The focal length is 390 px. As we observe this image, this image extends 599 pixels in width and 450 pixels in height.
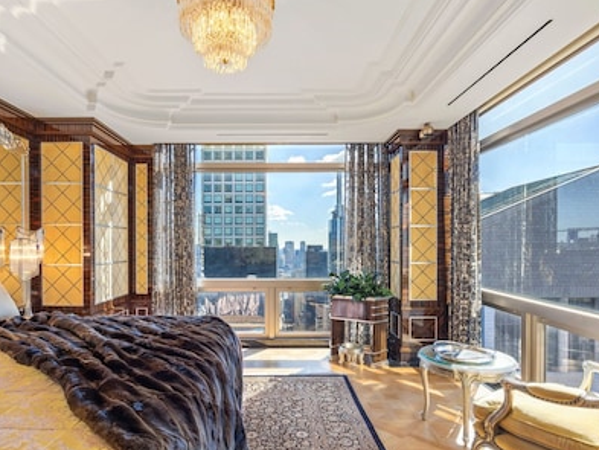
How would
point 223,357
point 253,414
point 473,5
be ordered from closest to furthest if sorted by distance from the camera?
point 223,357 → point 473,5 → point 253,414

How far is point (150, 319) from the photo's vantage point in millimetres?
2727

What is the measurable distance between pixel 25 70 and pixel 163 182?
2200 millimetres

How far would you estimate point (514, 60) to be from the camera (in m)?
2.99

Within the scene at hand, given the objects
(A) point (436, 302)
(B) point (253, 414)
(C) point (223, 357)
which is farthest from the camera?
(A) point (436, 302)

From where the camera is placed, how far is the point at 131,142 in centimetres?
499

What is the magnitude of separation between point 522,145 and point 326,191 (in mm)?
2476

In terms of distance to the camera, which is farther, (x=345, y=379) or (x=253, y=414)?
(x=345, y=379)

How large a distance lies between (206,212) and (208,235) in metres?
0.32

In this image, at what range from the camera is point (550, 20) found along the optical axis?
2.52 meters

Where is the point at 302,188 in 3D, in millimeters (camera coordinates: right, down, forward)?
(22, -496, 5537)

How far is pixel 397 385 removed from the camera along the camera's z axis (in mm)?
3880

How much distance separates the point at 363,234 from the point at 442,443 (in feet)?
9.26

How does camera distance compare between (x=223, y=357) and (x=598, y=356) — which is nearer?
(x=223, y=357)

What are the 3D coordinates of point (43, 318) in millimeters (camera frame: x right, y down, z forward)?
(-1762, 643, 2527)

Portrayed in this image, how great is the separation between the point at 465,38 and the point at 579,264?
1.80 metres

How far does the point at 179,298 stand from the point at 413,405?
10.3 ft

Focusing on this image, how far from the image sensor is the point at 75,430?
45.3 inches

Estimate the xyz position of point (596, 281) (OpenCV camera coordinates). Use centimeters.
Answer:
(204, 40, 279)

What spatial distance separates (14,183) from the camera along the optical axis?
3772 millimetres

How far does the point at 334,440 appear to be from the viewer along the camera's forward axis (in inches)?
106

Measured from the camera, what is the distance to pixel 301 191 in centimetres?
554
